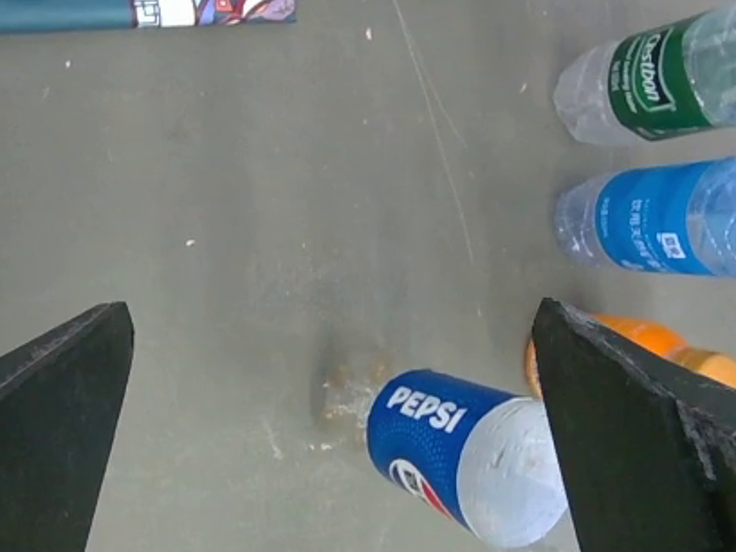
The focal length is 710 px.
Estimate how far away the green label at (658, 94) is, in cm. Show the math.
True size ~ 6.1 cm
Edges: (651, 31), (663, 138)
Size in the image = sqrt((663 - 651)**2 + (138 - 31)**2) = 108 px
Depth = focal length * true size / size in the image = 710 * 6.1 / 108 = 40.1 cm
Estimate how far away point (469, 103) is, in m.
0.437
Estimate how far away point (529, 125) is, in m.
0.455
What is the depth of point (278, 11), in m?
0.379
